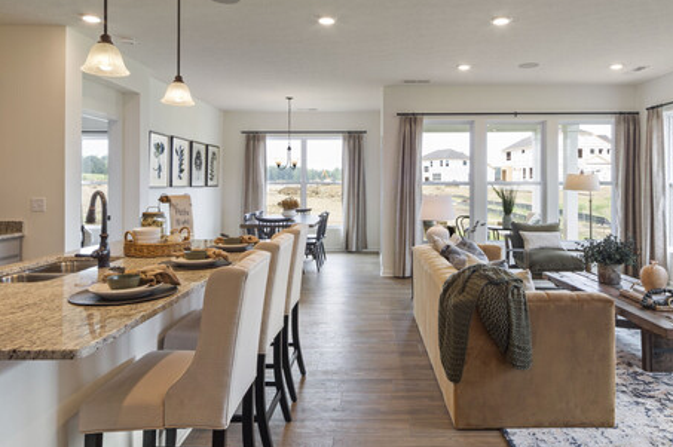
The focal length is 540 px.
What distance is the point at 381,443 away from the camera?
2.62 metres

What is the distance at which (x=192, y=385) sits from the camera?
166cm

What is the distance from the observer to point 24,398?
1.53m

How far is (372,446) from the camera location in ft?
8.51

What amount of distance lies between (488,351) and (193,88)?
678 centimetres

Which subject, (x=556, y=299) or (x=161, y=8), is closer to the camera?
(x=556, y=299)

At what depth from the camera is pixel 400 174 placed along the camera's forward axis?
750 centimetres

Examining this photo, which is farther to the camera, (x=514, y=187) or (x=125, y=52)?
(x=514, y=187)

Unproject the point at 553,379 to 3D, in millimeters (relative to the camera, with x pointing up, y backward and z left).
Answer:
(-814, -2671, -1132)

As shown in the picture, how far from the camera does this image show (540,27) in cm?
478

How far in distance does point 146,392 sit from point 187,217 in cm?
283

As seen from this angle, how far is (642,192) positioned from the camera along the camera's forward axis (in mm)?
6858

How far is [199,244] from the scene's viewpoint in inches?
145

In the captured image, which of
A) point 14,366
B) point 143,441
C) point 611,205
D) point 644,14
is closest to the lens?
point 14,366

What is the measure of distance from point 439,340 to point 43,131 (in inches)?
161

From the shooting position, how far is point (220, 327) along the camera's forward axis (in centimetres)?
163

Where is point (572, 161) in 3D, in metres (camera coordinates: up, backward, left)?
(0.90, -7.45, -3.41)

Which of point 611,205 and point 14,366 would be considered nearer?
point 14,366

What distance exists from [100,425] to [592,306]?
7.40 ft

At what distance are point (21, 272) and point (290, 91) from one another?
19.8ft

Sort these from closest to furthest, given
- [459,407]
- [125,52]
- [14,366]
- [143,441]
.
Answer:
[14,366] < [143,441] < [459,407] < [125,52]

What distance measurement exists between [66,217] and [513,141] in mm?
5745

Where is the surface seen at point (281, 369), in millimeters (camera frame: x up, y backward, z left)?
(-815, -3008, 300)
